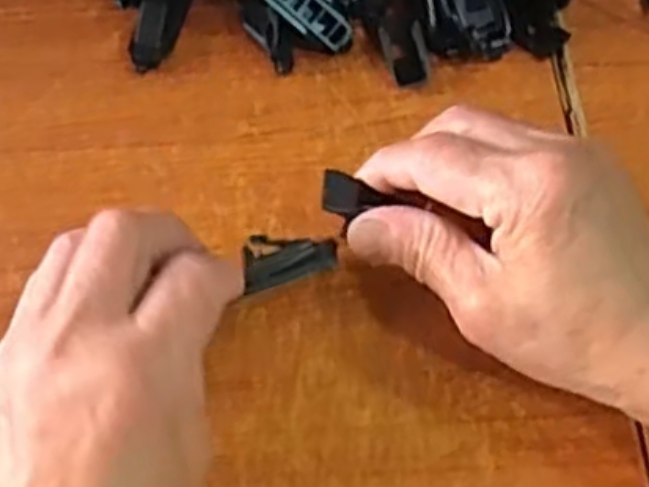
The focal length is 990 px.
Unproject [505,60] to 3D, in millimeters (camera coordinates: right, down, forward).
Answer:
(81, -82, 441)

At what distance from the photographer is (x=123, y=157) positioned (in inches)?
16.37

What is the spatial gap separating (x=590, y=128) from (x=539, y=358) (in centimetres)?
14.0

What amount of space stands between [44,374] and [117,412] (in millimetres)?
25

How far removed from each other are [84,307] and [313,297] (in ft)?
0.36

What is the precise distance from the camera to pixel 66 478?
0.28m

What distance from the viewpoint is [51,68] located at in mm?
438

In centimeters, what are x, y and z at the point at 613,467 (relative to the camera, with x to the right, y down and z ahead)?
(10.1, 7.8, 35.4)

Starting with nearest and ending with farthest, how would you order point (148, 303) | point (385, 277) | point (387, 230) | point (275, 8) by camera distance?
point (148, 303), point (387, 230), point (385, 277), point (275, 8)

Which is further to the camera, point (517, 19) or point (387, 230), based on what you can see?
point (517, 19)

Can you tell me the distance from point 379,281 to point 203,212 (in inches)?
3.05

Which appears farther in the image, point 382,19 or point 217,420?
point 382,19

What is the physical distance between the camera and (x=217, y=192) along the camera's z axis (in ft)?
1.34

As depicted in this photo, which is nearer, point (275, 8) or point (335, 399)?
point (335, 399)

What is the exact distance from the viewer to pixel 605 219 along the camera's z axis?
31.9 centimetres

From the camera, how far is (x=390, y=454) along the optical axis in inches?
14.01

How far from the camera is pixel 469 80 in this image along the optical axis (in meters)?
0.44

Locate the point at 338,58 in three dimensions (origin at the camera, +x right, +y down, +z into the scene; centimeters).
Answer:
(0.6, -8.3, 44.1)

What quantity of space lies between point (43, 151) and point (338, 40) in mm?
138

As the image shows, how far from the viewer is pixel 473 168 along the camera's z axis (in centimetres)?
32.6

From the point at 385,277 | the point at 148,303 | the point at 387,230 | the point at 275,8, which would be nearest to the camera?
the point at 148,303

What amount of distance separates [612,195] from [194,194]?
0.17 m

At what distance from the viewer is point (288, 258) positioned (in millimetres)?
375
